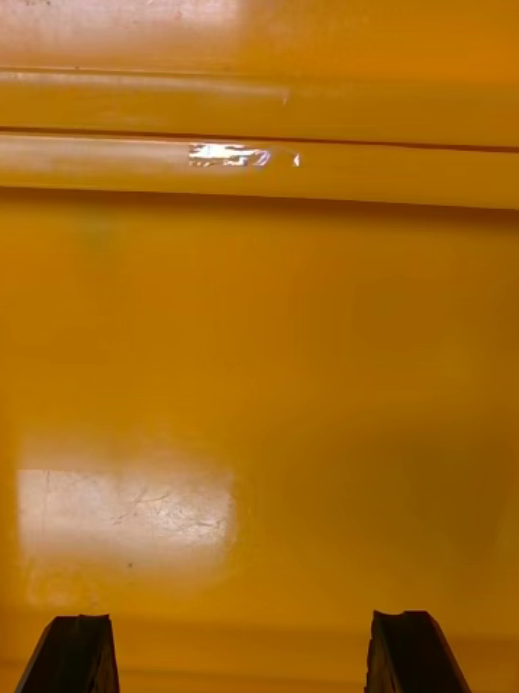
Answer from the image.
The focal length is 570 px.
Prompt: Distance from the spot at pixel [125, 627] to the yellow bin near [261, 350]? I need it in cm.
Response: approximately 17.8 cm

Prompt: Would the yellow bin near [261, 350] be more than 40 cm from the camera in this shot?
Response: no

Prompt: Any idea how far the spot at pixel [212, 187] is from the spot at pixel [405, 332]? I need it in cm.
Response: approximately 11.7 cm

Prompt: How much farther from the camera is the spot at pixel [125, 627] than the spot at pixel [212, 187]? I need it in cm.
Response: approximately 14.0 cm

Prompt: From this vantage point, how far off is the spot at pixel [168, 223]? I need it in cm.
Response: approximately 23.0 cm

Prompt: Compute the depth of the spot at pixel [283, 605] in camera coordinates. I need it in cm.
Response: approximately 29.7 cm

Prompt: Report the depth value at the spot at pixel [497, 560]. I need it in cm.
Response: approximately 28.4 cm

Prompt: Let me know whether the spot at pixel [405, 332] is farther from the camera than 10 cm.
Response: yes

